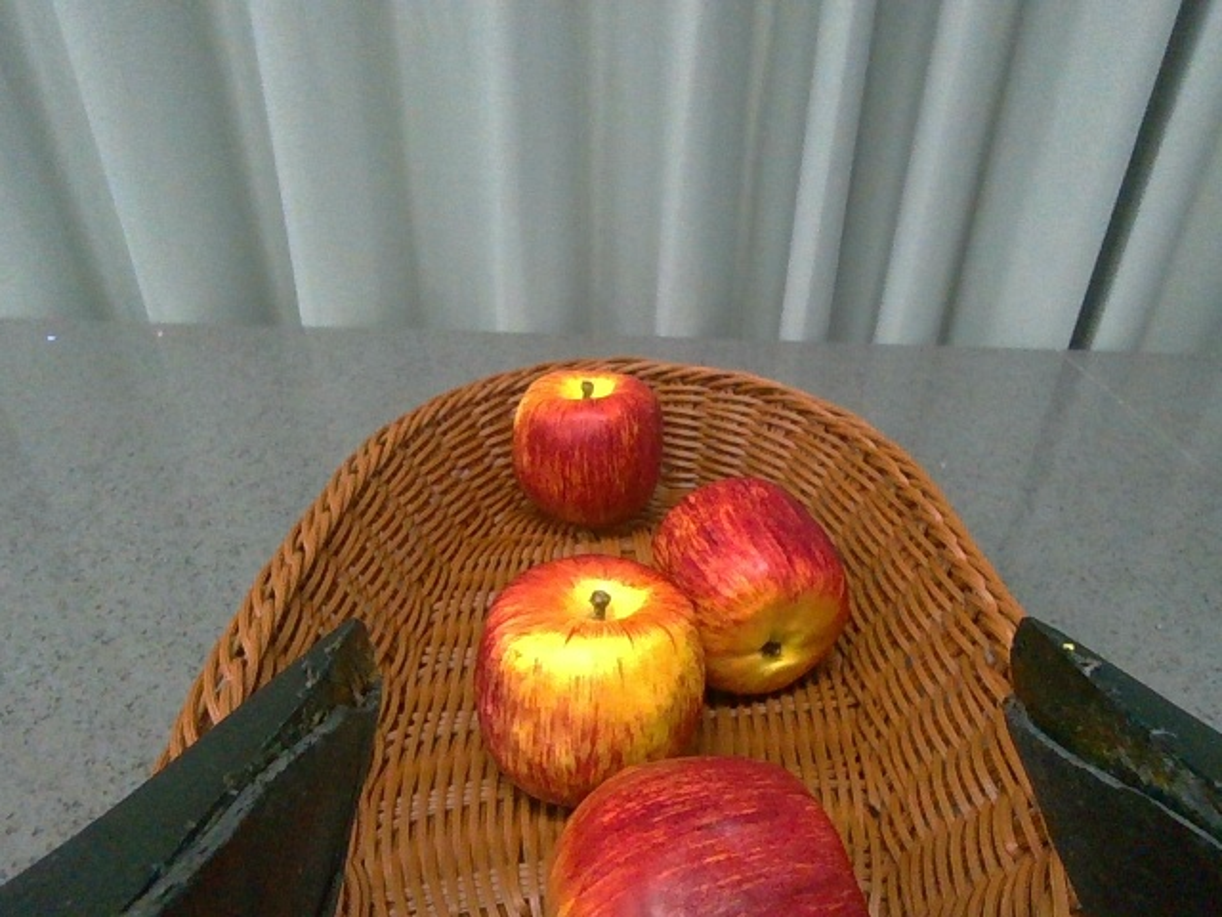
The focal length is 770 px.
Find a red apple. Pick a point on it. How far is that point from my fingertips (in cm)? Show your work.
Where the fingertips would meet: at (677, 630), depth: about 10.2 cm
Red apple: at (680, 835), depth: about 15.6 cm
Ahead = object depth - fingertip depth = 15.6 - 10.2 = 5.4 cm
Right of the fingertips: about 0.6 cm
Down from the fingertips: about 5.4 cm
Total distance = sqrt(ahead^2 + right^2 + down^2) = sqrt(5.4^2 + 0.6^2 + 5.4^2) = 7.7 cm
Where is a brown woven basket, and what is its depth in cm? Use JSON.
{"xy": [422, 526], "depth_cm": 33.2}
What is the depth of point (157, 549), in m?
0.368
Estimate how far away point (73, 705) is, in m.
0.282
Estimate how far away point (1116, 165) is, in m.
0.551
